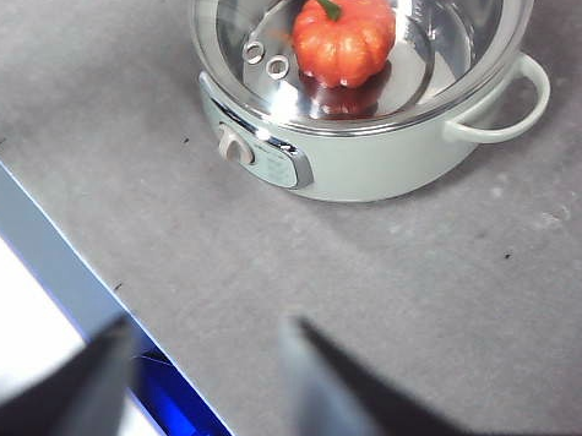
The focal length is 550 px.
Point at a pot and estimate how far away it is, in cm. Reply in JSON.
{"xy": [377, 141], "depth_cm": 36.8}
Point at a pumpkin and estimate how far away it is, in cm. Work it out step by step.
Pixel: (342, 36)
Opposite edges: (293, 38), (393, 41)
Size in the image = √((393 - 293)² + (41 - 38)²) = 100 px
Real size ≈ 7.9 cm
Depth = focal length · real size / size in the image = 550 · 7.9 / 100 = 43.5 cm
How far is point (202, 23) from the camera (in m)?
0.44
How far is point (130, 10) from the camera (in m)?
0.62
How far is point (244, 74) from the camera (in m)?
0.50
